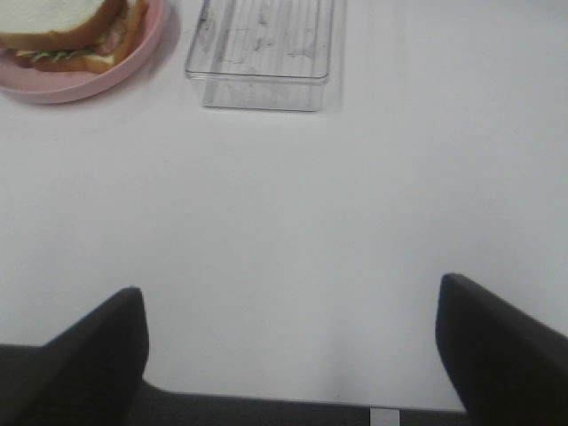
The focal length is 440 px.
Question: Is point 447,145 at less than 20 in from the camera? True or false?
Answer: True.

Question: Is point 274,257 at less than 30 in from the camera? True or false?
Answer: True.

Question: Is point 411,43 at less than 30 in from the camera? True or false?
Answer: True.

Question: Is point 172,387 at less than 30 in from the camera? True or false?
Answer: True.

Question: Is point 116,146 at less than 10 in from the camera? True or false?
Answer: False.

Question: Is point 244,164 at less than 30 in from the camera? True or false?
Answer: True.

